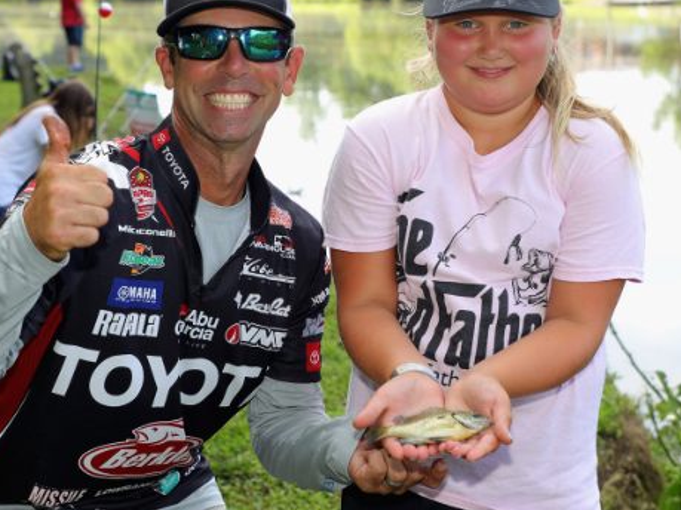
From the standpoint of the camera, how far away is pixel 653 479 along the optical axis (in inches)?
207

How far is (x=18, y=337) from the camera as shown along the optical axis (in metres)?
2.18

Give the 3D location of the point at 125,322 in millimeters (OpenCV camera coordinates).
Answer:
(-522, 163, 2328)

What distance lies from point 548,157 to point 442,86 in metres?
0.37

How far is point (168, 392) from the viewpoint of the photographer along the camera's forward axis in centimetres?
241

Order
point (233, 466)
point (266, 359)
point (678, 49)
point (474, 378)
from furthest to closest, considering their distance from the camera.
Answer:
point (678, 49)
point (233, 466)
point (266, 359)
point (474, 378)

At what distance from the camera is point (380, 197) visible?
242 centimetres

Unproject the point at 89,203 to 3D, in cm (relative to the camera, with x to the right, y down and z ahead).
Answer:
(-54, -11, 205)

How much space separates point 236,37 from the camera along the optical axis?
99.2 inches

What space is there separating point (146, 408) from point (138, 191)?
1.77 feet

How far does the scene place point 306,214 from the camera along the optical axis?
2752 mm

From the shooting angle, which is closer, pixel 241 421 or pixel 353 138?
pixel 353 138

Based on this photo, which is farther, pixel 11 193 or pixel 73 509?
pixel 11 193

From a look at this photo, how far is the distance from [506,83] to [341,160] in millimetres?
466

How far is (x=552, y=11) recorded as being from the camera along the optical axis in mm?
2314

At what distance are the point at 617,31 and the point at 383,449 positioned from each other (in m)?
37.1

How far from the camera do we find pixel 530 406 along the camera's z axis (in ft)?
7.94

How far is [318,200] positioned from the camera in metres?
10.6

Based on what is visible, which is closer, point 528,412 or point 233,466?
point 528,412

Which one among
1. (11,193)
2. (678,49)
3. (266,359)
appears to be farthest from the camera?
(678,49)

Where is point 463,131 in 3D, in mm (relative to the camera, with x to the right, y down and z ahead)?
(315, -318, 2450)

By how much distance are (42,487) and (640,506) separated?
135 inches

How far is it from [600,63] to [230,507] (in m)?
22.5
